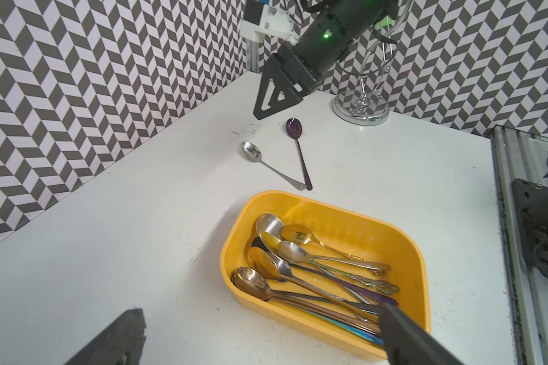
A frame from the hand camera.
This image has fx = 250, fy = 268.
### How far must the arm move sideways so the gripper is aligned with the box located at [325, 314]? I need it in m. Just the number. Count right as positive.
0.105

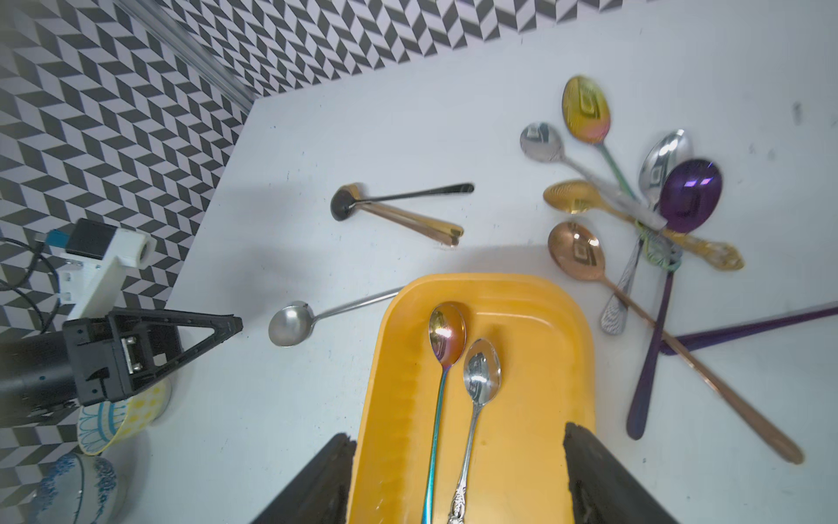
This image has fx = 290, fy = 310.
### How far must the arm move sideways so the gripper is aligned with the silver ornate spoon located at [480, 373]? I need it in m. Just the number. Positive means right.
0.032

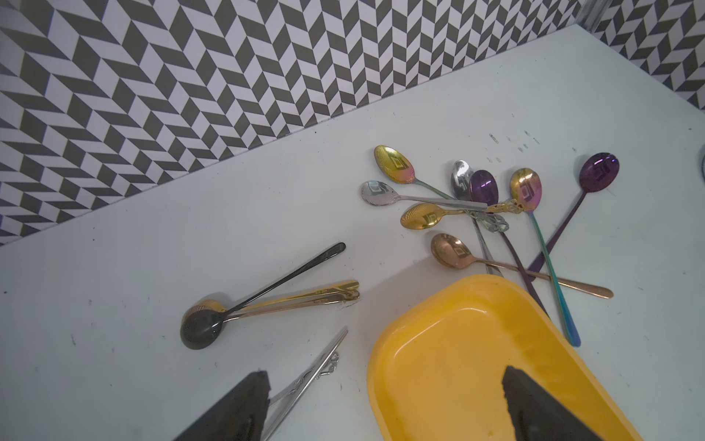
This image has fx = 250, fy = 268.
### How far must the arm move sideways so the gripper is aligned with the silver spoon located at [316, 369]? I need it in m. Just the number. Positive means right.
-0.060

